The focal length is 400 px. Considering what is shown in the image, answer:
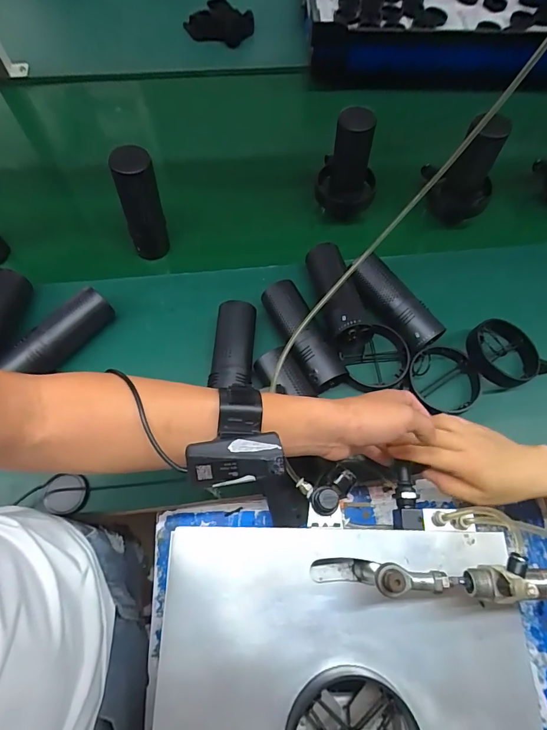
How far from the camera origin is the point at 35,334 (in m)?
0.54

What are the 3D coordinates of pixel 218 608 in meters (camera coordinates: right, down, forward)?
(-0.046, 0.205, 0.337)

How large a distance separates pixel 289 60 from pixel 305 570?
1035 mm

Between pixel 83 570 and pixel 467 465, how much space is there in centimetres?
38.7

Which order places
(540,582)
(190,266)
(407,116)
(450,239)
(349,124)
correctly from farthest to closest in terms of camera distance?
(407,116) → (450,239) → (190,266) → (349,124) → (540,582)

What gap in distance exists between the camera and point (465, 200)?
0.68 meters

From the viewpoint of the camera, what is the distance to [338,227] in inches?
27.86

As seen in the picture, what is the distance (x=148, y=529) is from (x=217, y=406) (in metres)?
0.43

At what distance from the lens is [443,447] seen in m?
0.41

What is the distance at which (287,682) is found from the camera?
316mm

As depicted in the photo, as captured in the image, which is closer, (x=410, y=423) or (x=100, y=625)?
(x=410, y=423)

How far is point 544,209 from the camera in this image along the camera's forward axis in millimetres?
732

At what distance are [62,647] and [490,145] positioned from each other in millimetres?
794

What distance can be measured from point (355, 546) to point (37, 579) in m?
0.27

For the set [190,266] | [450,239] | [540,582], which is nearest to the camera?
[540,582]

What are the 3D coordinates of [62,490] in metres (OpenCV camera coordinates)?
(-0.261, 0.155, 0.495)

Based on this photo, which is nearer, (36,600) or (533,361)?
(36,600)

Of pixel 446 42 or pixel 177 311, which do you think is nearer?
pixel 177 311

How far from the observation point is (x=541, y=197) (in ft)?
2.45

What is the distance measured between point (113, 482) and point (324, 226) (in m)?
0.54

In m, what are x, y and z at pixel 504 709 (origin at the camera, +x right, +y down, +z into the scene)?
(0.181, 0.270, 0.314)

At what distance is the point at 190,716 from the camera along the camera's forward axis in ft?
1.00

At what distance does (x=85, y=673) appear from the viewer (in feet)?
1.11
